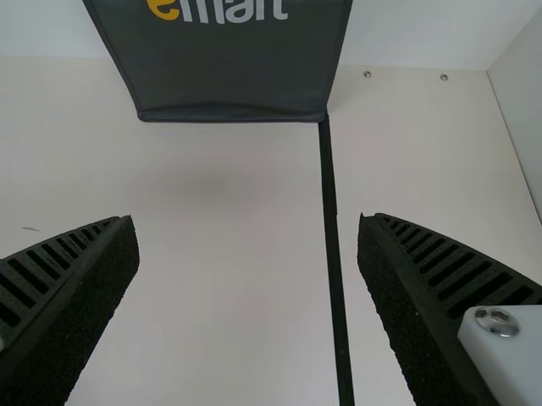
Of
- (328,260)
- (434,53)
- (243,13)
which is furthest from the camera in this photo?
(434,53)

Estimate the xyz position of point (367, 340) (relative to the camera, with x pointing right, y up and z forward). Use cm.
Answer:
(11.6, -16.7, 40.1)

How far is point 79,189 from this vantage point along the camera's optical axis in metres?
0.470

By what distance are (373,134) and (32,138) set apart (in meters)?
0.528

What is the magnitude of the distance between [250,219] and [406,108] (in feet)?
1.082

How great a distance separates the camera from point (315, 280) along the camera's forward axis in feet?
1.407

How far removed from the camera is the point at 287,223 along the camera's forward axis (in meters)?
0.460

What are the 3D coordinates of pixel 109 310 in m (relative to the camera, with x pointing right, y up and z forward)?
(-0.047, -0.031, 0.095)

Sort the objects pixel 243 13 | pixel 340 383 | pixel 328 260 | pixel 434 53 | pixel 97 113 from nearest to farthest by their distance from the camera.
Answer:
pixel 243 13 → pixel 340 383 → pixel 328 260 → pixel 97 113 → pixel 434 53

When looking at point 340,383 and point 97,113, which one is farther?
point 97,113

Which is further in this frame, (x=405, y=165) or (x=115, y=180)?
(x=405, y=165)

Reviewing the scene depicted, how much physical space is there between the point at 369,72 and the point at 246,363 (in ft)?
1.671

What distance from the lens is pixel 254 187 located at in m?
0.482

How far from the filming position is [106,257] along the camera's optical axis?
9.3 centimetres

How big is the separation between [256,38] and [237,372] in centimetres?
38.8

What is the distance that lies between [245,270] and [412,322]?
1.202 ft

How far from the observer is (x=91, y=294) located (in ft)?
0.278

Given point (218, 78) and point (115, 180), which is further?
point (115, 180)

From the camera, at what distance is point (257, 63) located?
0.423 m

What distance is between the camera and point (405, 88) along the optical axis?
577 mm

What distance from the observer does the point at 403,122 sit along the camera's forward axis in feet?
1.788

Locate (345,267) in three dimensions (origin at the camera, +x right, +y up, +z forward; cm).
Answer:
(9.8, -8.6, 43.8)

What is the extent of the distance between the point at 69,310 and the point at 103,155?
477 mm
